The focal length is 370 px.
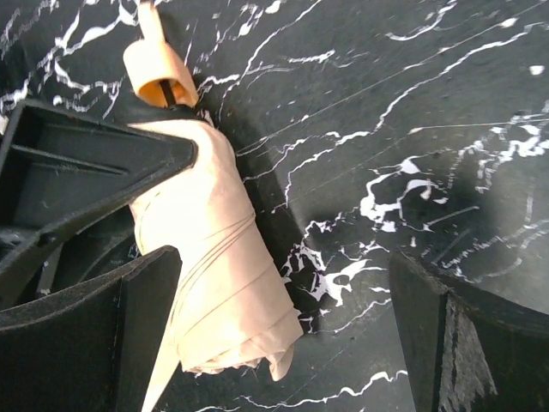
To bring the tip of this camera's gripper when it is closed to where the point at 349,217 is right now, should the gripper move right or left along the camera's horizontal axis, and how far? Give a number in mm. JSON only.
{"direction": "right", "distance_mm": 40}

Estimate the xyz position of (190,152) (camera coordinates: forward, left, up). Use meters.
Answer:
(0.194, 0.043, 0.027)

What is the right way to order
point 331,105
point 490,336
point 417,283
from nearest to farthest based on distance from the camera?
point 490,336, point 417,283, point 331,105

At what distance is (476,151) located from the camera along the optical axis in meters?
0.18

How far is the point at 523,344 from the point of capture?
0.188 feet

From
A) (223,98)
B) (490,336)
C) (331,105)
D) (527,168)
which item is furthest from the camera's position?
(223,98)

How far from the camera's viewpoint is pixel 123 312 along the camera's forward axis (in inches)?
4.11

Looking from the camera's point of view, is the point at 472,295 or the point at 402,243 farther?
the point at 402,243

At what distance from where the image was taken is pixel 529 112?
0.557 feet

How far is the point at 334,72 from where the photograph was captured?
0.21 m

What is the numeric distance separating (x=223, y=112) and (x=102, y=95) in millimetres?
106

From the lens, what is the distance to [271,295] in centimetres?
19.2

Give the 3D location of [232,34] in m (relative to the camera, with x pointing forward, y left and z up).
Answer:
(0.235, 0.026, 0.107)

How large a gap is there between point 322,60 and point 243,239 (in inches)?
4.36

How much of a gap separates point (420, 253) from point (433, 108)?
0.08 metres

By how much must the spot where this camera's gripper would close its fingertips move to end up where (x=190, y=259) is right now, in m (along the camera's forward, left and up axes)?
(0.035, 0.043, -0.007)

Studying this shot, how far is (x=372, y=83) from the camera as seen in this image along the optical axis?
0.20 metres

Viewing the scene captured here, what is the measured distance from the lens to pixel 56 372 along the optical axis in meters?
0.08

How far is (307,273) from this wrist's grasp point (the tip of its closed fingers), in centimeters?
7.8

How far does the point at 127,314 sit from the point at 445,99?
0.17 meters

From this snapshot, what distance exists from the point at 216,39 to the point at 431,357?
0.22 meters

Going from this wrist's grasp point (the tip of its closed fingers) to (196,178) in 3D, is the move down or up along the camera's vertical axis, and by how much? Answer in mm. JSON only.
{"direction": "up", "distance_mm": 33}

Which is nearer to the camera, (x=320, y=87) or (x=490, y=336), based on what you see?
(x=490, y=336)

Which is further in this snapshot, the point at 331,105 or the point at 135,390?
the point at 331,105

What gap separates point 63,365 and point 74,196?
0.12 m

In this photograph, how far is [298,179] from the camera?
0.22m

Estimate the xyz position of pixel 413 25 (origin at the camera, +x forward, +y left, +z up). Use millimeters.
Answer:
(190, -73, 95)
